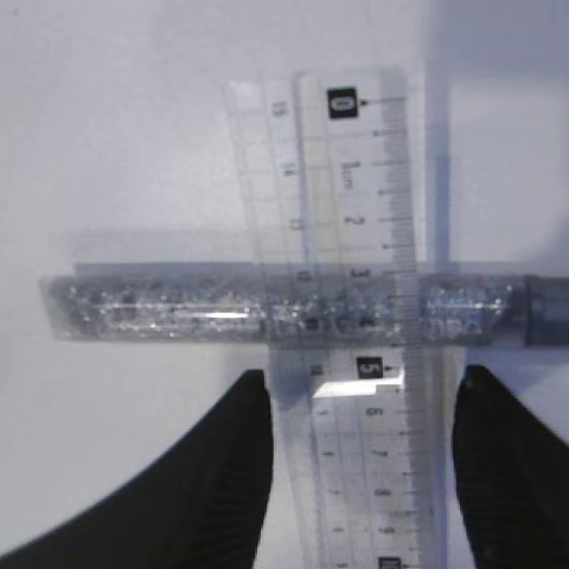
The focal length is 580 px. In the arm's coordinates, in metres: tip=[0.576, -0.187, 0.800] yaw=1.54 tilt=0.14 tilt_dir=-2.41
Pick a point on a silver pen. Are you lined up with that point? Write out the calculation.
Silver pen: pixel (376, 308)
Where the gripper would land: (361, 381)
Gap right in the picture ≈ 0.003 m
Gap up in the picture ≈ 0.017 m
Picture right, in the arm's axes = (cos(yaw), sin(yaw)) = (cos(1.54), sin(1.54)) = (0.031, 1.000)
Picture up, in the arm's axes = (-sin(yaw), cos(yaw)) = (-1.000, 0.031)
Move = gap right × picture right + gap up × picture up = 0.003 × (0.031, 1.000) + 0.017 × (-1.000, 0.031) = (-0.017, 0.004) m
New position = tip + move = (0.576, -0.187) + (-0.017, 0.004) = (0.559, -0.183) m
Length of the move = √((-0.017)² + 0.004²) = 0.017 m
Lined up (within 0.02 m)? 0.017 < 0.02, so yes
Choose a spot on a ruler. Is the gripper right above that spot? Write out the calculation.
Ruler: pixel (358, 224)
Where the gripper would land: (361, 381)
Gap right in the picture ≈ -0.001 m
Gap up in the picture ≈ 0.033 m
Picture right, in the arm's axes = (cos(yaw), sin(yaw)) = (cos(1.54), sin(1.54)) = (0.031, 1.000)
Picture up, in the arm's axes = (-sin(yaw), cos(yaw)) = (-1.000, 0.031)
Move = gap right × picture right + gap up × picture up = -0.001 × (0.031, 1.000) + 0.033 × (-1.000, 0.031) = (-0.033, 0.000) m
New position = tip + move = (0.576, -0.187) + (-0.033, 0.000) = (0.543, -0.187) m
Length of the move = √((-0.033)² + 0.000²) = 0.033 m
Lined up (within 0.02 m)? 0.033 ≥ 0.02, so no
